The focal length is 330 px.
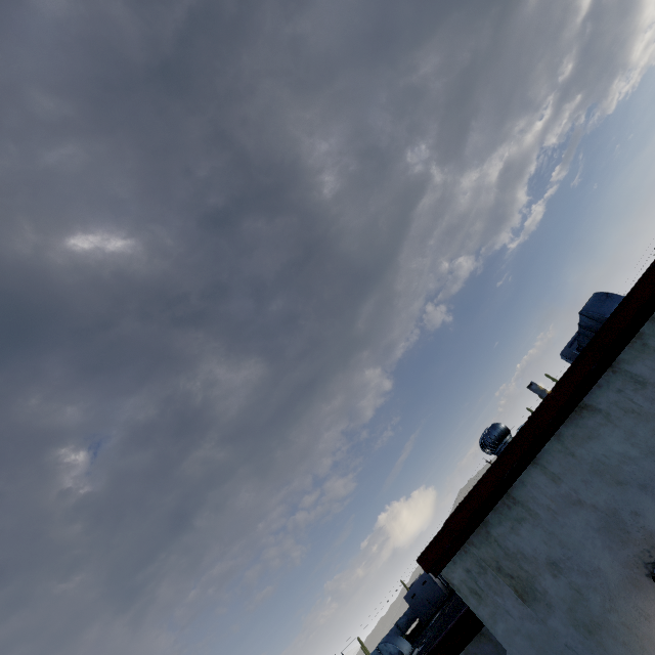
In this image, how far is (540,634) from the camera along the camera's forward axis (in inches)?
126

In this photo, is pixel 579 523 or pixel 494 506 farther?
pixel 494 506

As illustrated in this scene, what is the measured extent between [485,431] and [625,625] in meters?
3.05

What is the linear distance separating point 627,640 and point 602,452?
1.55 meters

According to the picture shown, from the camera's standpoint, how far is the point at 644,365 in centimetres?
313

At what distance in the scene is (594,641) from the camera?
2.98m

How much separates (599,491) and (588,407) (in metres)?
0.79

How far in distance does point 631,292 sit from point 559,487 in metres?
2.08

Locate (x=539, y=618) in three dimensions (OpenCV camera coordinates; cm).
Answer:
(209, 287, 323)

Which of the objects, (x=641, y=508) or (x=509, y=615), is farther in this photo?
(x=509, y=615)

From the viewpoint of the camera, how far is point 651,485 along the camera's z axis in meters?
2.96

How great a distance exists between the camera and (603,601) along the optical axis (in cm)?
300

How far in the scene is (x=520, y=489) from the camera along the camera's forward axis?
11.5 ft

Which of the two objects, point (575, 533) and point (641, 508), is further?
point (575, 533)

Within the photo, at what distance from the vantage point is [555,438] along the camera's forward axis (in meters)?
3.43

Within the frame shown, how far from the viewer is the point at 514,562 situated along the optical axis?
343 centimetres

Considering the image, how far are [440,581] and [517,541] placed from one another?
33.6 ft

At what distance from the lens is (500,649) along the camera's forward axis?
15.1 feet

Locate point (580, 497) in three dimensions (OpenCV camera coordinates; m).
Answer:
(2.49, 1.68, 3.22)

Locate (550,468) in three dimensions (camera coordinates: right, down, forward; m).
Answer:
(2.32, 1.46, 3.41)

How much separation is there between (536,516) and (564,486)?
424mm
